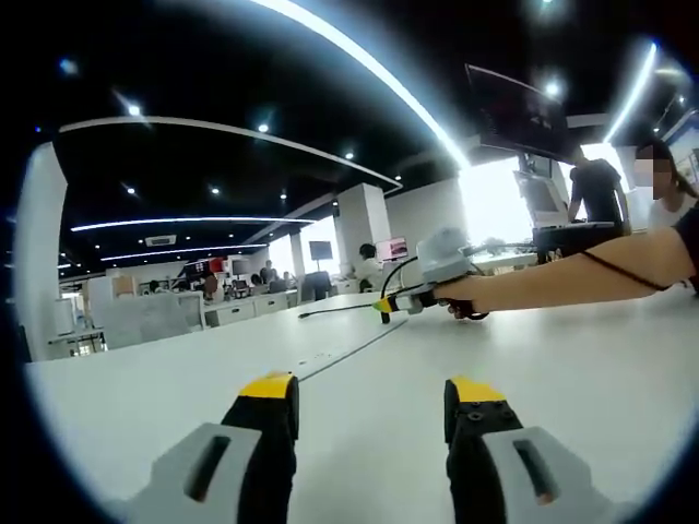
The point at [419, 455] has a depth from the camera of 10.5 centimetres.
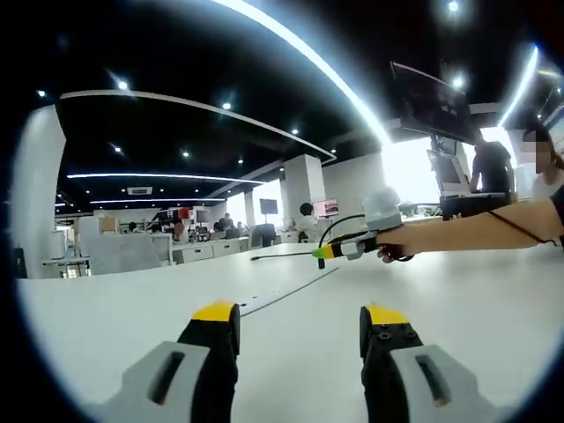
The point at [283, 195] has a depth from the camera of 639.0 centimetres.
